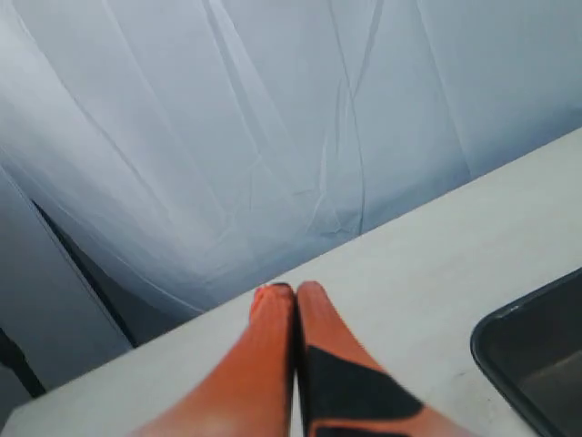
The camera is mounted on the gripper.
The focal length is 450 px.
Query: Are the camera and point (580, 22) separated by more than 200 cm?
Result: No.
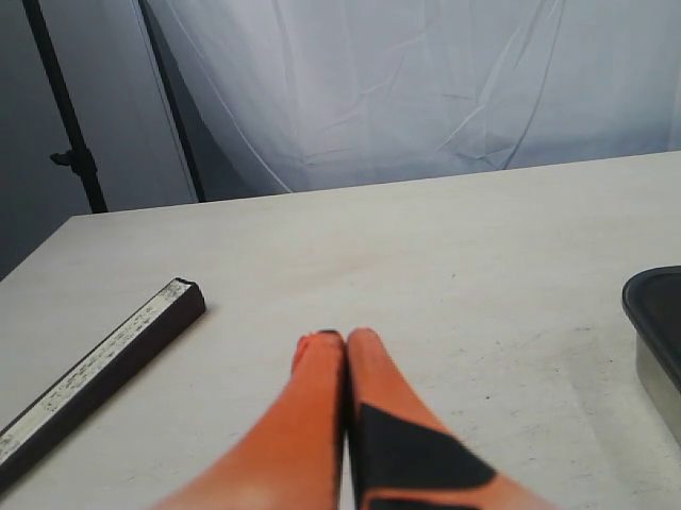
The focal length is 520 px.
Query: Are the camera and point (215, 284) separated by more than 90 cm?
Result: No.
